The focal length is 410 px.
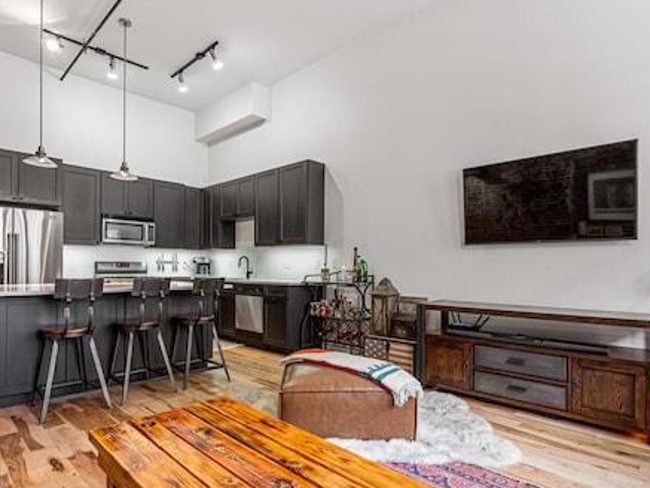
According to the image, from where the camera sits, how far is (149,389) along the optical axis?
11.9 feet

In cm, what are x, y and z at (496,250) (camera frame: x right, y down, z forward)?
(161, 7, 399)

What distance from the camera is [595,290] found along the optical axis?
342cm

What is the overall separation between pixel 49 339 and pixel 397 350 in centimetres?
297

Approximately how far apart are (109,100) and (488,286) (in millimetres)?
5968

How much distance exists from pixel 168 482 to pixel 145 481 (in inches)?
3.0

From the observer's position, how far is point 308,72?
19.1 feet

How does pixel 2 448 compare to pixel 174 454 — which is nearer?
pixel 174 454

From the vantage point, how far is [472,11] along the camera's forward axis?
426 cm

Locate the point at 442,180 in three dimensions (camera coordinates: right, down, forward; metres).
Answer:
(1.21, -0.65, 4.40)

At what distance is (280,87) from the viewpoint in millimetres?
6179

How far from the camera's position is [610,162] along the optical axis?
11.0 feet

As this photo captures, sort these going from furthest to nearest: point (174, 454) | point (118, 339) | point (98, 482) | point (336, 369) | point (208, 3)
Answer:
point (208, 3)
point (118, 339)
point (336, 369)
point (98, 482)
point (174, 454)

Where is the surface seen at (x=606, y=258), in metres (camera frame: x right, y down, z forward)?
(2.22, 0.12, 3.39)

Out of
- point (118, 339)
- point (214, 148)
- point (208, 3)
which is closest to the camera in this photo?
point (118, 339)

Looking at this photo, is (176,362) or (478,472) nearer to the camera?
(478,472)

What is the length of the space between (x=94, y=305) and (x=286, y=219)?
2633 mm

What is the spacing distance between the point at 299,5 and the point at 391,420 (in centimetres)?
419

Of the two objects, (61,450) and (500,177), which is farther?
(500,177)

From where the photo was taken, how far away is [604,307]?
336cm

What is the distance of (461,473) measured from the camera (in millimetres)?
2232

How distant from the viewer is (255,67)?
229 inches

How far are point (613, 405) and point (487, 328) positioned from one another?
1.23 meters
